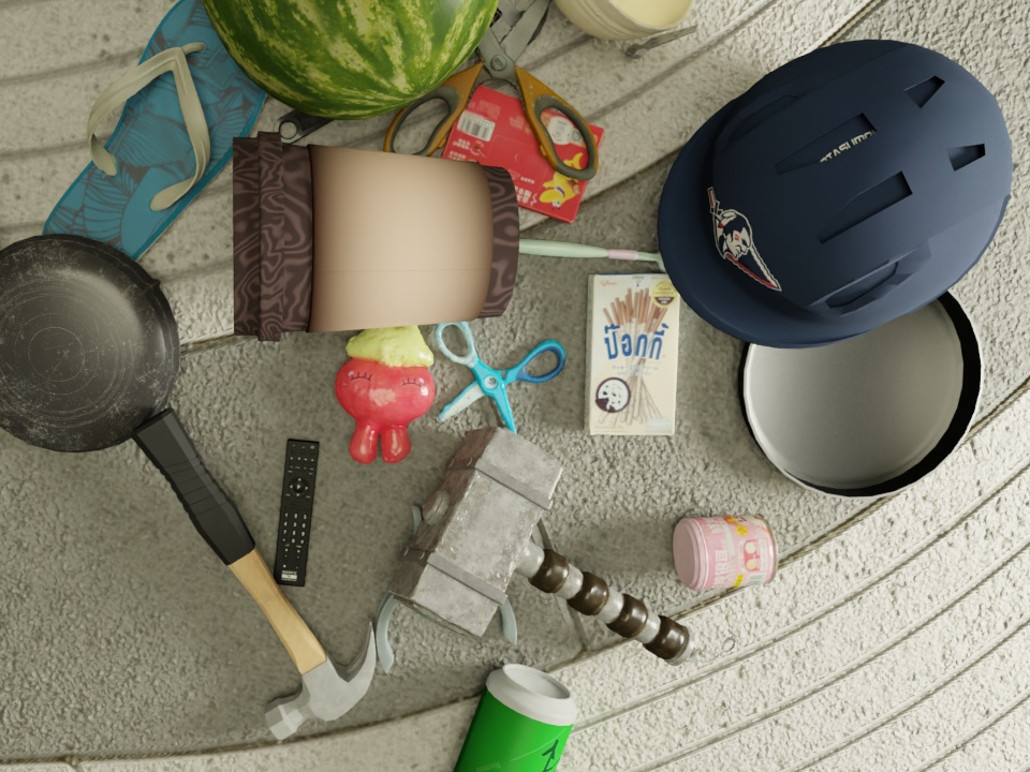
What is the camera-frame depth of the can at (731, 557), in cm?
91.7
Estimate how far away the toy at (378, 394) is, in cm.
89.8
